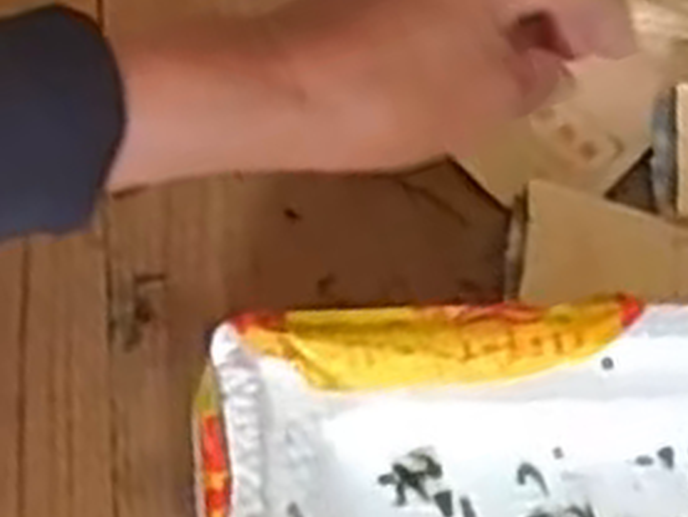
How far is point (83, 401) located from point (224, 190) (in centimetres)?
9.5

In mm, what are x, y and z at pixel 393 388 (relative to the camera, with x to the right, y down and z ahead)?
(15, 40, 485)

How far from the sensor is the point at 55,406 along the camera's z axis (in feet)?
1.657

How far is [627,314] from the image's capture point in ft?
1.633

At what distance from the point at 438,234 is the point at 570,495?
113 mm

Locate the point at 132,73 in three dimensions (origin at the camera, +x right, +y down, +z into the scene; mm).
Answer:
(-60, -52, 436)

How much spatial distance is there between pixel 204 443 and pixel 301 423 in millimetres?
32

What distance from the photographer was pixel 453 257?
0.564m

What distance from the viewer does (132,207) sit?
539 mm

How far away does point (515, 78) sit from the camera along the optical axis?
0.485 m

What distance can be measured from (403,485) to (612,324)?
0.274 ft

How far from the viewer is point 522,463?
0.500 meters

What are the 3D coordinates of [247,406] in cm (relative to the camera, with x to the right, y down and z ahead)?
(-2.9, 4.4, 46.3)

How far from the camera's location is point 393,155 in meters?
0.472

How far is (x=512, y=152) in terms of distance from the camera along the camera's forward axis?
0.583 meters

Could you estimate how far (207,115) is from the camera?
0.438 metres

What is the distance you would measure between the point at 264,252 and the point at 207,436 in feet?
0.370

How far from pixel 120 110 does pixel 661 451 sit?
0.211 meters
